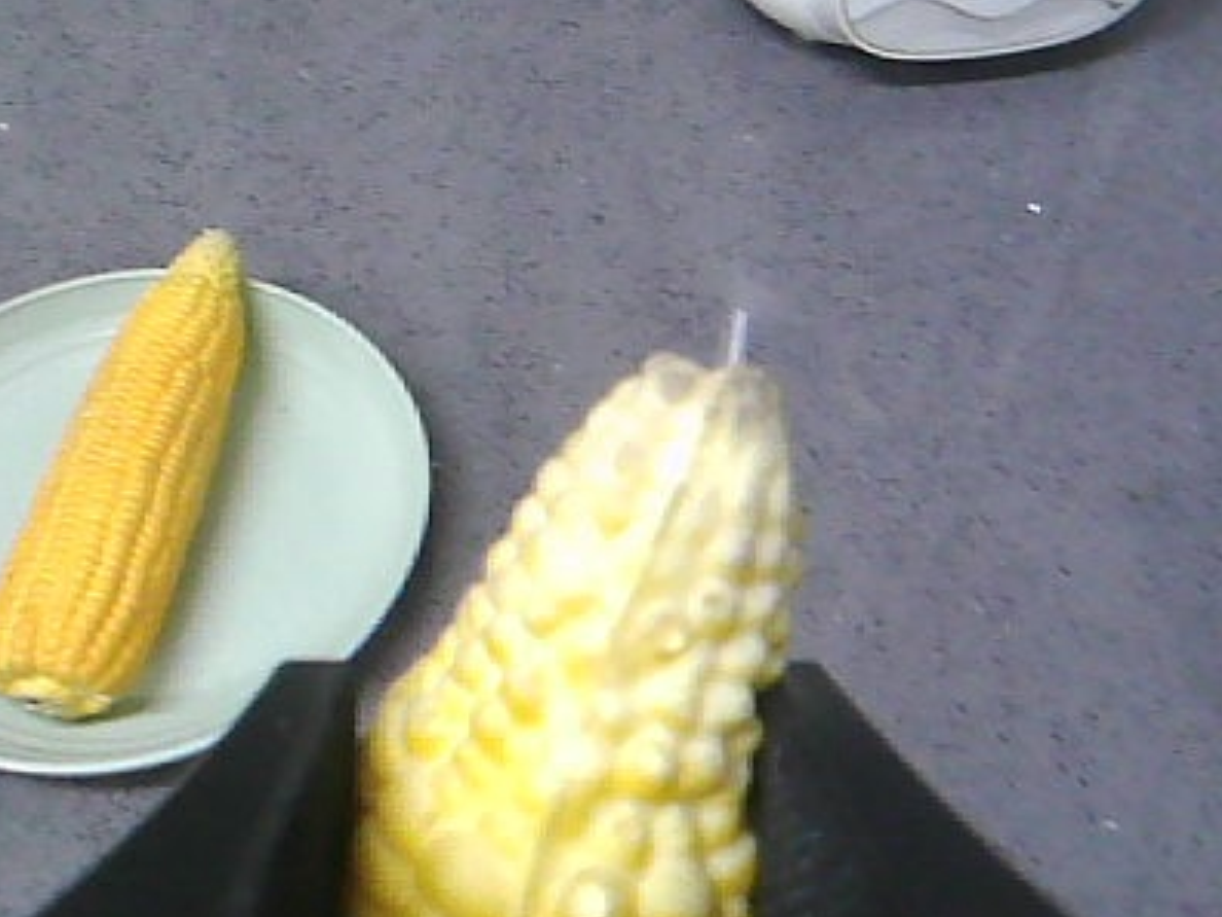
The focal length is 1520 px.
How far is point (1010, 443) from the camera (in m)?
0.565
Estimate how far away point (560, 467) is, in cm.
12.0
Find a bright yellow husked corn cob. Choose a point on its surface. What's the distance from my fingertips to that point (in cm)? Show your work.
Where the fingertips would meet: pixel (552, 771), depth ≈ 12.0 cm
Bright yellow husked corn cob: pixel (84, 588), depth ≈ 44.2 cm
Ahead = object depth − fingertip depth = 44.2 − 12.0 = 32.2 cm
Right of the fingertips ≈ -13.5 cm
Down from the fingertips ≈ 2.7 cm
Straight-line distance = √(ahead² + right² + down²) = √(32.2² + (-13.5)² + 2.7²) = 35.0 cm
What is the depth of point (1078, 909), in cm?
45.6
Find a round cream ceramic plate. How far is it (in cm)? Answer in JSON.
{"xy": [313, 526], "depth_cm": 52.1}
